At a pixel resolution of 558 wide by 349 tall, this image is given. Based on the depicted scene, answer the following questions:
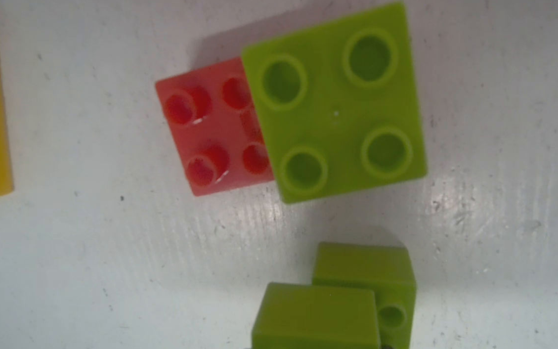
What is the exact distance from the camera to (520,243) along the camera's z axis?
10.5 centimetres

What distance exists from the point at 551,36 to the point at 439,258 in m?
0.069

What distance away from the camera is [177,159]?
115 millimetres

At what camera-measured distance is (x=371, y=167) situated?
66 millimetres

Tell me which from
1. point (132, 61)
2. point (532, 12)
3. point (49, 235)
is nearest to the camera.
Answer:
point (532, 12)

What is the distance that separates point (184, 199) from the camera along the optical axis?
0.120 meters

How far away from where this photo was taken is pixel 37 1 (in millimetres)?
105

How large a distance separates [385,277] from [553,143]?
0.061 metres

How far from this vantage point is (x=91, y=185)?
4.87 inches

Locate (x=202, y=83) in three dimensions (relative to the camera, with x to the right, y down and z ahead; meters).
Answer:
(-0.019, -0.022, 0.086)

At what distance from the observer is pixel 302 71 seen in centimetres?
6.4

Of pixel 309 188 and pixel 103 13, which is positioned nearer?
pixel 309 188

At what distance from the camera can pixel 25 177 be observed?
0.127 metres

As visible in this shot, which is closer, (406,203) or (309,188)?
(309,188)

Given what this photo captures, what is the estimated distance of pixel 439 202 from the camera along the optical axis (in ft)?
0.344

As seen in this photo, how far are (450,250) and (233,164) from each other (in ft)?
0.253

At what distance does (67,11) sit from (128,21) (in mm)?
20

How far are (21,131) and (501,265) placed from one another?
17.1cm

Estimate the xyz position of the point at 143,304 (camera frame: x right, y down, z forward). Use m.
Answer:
(-0.055, 0.050, 0.139)

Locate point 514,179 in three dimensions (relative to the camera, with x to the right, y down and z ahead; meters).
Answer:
(0.072, 0.001, 0.098)

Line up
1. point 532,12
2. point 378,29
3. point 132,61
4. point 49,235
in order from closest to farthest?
point 378,29, point 532,12, point 132,61, point 49,235

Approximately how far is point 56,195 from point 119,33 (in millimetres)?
63
